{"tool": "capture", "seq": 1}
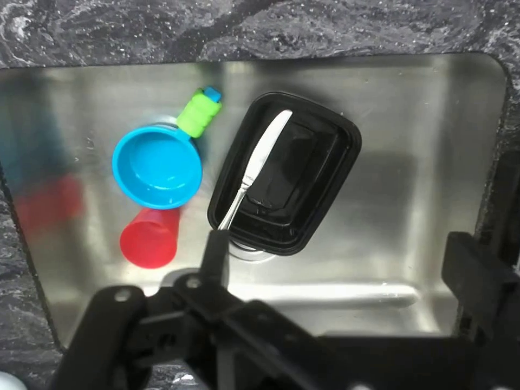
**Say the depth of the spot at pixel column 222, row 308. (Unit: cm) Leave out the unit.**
10

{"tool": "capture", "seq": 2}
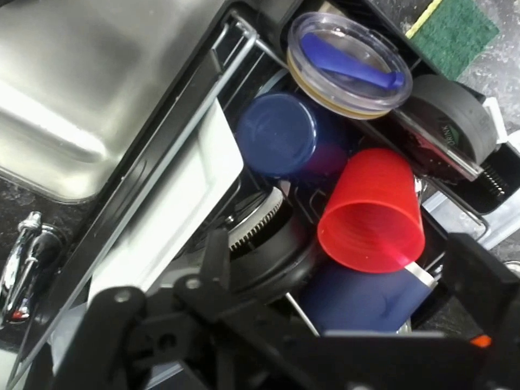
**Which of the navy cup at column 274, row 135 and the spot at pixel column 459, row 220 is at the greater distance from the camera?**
spot at pixel column 459, row 220

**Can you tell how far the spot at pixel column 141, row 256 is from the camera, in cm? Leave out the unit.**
29

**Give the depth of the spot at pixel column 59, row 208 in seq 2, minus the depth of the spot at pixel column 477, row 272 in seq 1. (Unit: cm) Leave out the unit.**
34

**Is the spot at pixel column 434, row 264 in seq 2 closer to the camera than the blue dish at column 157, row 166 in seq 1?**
yes

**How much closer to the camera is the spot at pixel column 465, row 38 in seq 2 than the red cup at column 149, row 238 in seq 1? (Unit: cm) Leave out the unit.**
13

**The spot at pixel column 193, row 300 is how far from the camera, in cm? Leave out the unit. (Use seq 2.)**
11

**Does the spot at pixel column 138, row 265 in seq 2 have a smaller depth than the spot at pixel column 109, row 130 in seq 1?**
yes

